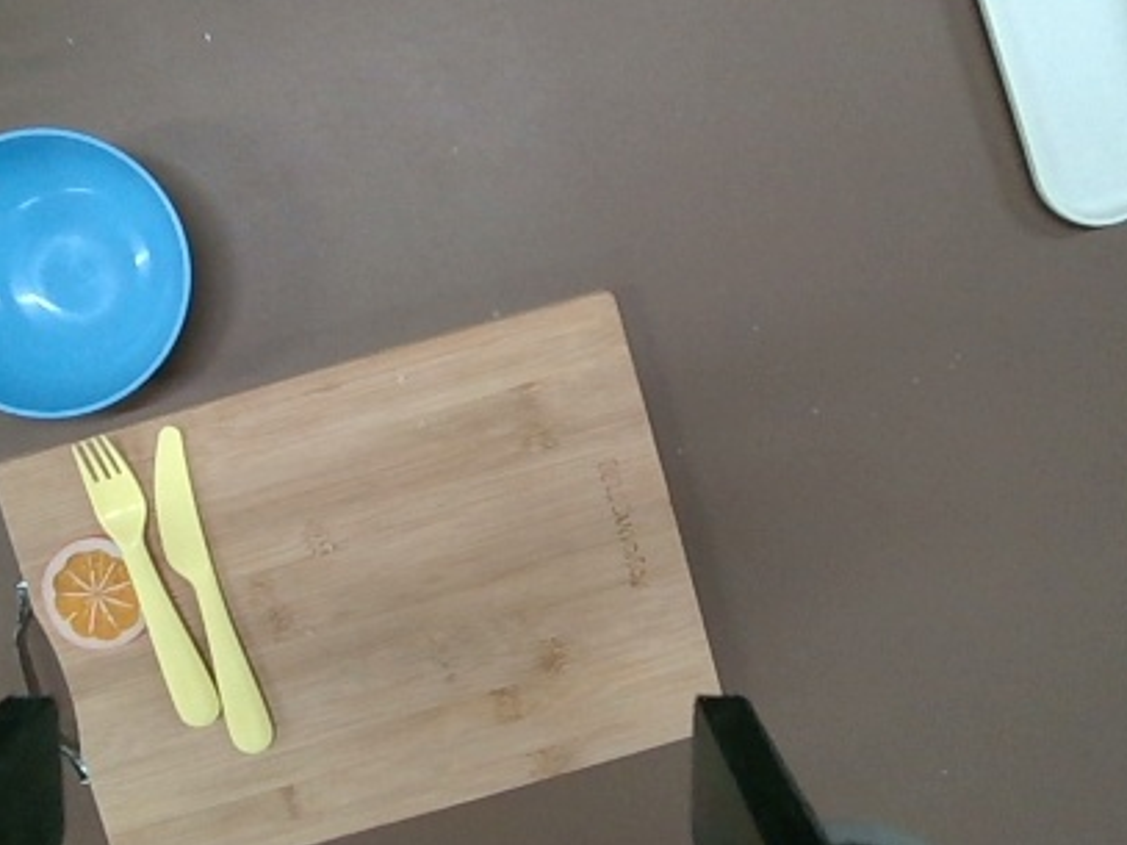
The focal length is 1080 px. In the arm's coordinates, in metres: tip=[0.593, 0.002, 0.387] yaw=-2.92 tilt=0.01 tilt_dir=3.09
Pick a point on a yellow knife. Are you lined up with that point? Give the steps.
Yellow knife: at (181, 530)
Spot straight below the gripper: (420, 369)
Error right in the image: about -0.122 m
Error up in the image: about -0.079 m
Image right, in the arm's axes = (cos(yaw), sin(yaw)) = (cos(-2.92), sin(-2.92)) = (-0.976, -0.220)
Image up, in the arm's axes = (-sin(yaw), cos(yaw)) = (0.220, -0.976)
Move = error right * image right + error up * image up = -0.122 * (-0.976, -0.220) + (-0.079) * (0.220, -0.976) = (0.102, 0.104) m
Goal = tip + move = (0.593, 0.002) + (0.102, 0.104) = (0.695, 0.106) m
Distance to move = sqrt(0.102^2 + 0.104^2) = 0.146 m
Lined up (within 0.02 m)? 0.146 >= 0.02, so no
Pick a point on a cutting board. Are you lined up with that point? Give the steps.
Cutting board: at (447, 549)
Spot straight below the gripper: (420, 369)
Error right in the image: about 0.012 m
Error up in the image: about -0.093 m
Image right, in the arm's axes = (cos(yaw), sin(yaw)) = (cos(-2.92), sin(-2.92)) = (-0.976, -0.220)
Image up, in the arm's axes = (-sin(yaw), cos(yaw)) = (0.220, -0.976)
Move = error right * image right + error up * image up = 0.012 * (-0.976, -0.220) + (-0.093) * (0.220, -0.976) = (-0.032, 0.088) m
Goal = tip + move = (0.593, 0.002) + (-0.032, 0.088) = (0.561, 0.090) m
Distance to move = sqrt((-0.032)^2 + 0.088^2) = 0.094 m
Lined up (within 0.02 m)? 0.094 >= 0.02, so no
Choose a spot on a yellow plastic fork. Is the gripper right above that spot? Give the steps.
Yellow plastic fork: at (109, 480)
Spot straight below the gripper: (420, 369)
Error right in the image: about -0.157 m
Error up in the image: about -0.053 m
Image right, in the arm's axes = (cos(yaw), sin(yaw)) = (cos(-2.92), sin(-2.92)) = (-0.976, -0.220)
Image up, in the arm's axes = (-sin(yaw), cos(yaw)) = (0.220, -0.976)
Move = error right * image right + error up * image up = -0.157 * (-0.976, -0.220) + (-0.053) * (0.220, -0.976) = (0.142, 0.086) m
Goal = tip + move = (0.593, 0.002) + (0.142, 0.086) = (0.735, 0.088) m
Distance to move = sqrt(0.142^2 + 0.086^2) = 0.166 m
Lined up (within 0.02 m)? 0.166 >= 0.02, so no
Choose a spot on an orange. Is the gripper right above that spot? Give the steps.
Orange: at (89, 605)
Spot straight below the gripper: (420, 369)
Error right in the image: about -0.170 m
Error up in the image: about -0.117 m
Image right, in the arm's axes = (cos(yaw), sin(yaw)) = (cos(-2.92), sin(-2.92)) = (-0.976, -0.220)
Image up, in the arm's axes = (-sin(yaw), cos(yaw)) = (0.220, -0.976)
Move = error right * image right + error up * image up = -0.170 * (-0.976, -0.220) + (-0.117) * (0.220, -0.976) = (0.140, 0.152) m
Goal = tip + move = (0.593, 0.002) + (0.140, 0.152) = (0.733, 0.154) m
Distance to move = sqrt(0.140^2 + 0.152^2) = 0.207 m
Lined up (within 0.02 m)? 0.207 >= 0.02, so no
